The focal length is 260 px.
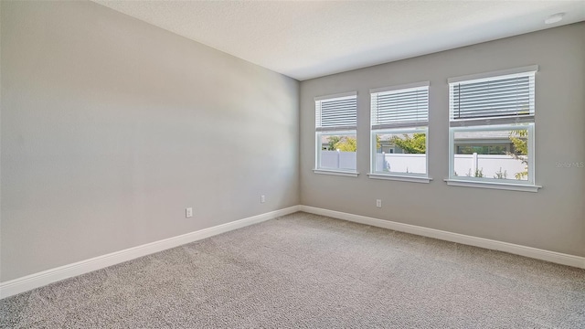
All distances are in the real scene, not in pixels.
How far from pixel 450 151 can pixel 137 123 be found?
388 centimetres

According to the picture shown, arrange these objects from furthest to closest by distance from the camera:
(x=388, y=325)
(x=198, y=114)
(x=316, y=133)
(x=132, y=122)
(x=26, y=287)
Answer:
(x=316, y=133) → (x=198, y=114) → (x=132, y=122) → (x=26, y=287) → (x=388, y=325)

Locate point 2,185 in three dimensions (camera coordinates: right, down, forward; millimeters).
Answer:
(-2327, 172, 2102)

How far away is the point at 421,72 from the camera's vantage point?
12.1ft

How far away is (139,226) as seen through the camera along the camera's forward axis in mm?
2926

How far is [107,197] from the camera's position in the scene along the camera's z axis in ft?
8.79

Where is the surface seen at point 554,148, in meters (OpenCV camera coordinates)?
(2.84, -0.17, 2.84)

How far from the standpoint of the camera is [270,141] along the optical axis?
452 cm

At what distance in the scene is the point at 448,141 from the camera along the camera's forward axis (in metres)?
3.51

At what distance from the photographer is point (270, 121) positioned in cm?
450

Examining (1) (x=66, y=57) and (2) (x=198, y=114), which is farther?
(2) (x=198, y=114)

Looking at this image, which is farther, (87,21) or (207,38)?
(207,38)

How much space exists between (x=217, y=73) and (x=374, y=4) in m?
2.17

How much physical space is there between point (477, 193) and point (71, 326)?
419 centimetres

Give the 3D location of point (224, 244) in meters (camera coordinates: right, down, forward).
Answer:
(-0.86, 1.01, 3.32)

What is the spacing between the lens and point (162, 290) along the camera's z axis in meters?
2.24

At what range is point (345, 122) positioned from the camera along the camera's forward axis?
4.56m

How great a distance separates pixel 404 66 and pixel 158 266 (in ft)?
13.4

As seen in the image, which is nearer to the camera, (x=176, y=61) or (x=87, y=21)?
(x=87, y=21)

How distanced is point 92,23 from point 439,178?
14.3ft

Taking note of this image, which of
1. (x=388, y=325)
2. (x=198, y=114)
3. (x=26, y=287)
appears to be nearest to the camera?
(x=388, y=325)

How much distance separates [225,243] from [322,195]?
6.91 feet

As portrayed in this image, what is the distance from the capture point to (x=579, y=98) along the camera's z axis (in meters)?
2.70
